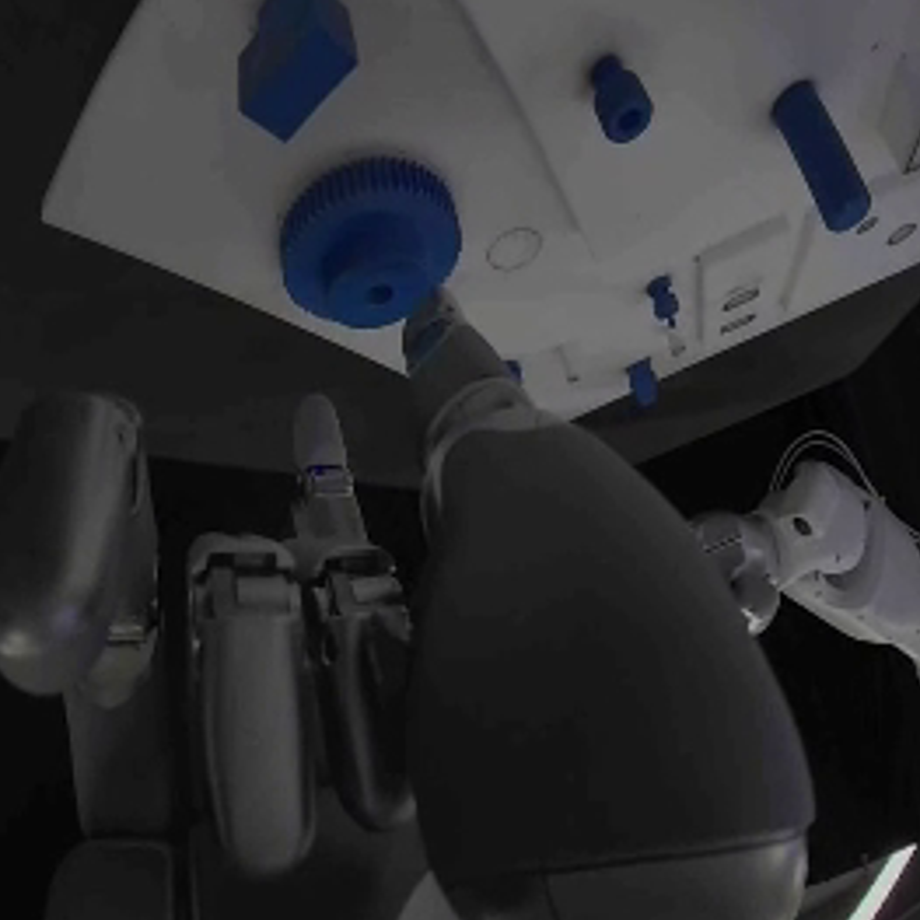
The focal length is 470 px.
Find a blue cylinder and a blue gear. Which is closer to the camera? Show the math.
Blue cylinder: pixel (809, 134), depth ≈ 9.6 cm
Blue gear: pixel (372, 239), depth ≈ 13.1 cm
Depths: 9.6 < 13.1
Answer: blue cylinder
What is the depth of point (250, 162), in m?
0.112
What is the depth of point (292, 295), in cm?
14.8
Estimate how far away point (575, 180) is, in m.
0.129
